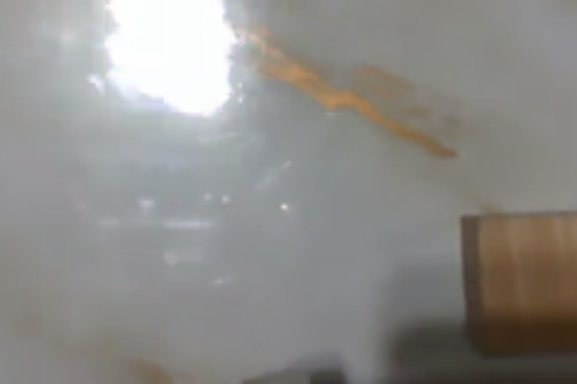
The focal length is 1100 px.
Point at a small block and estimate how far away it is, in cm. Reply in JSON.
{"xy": [534, 255], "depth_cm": 25.6}
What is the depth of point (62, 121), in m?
0.286
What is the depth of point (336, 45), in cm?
28.8
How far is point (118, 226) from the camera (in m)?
0.284
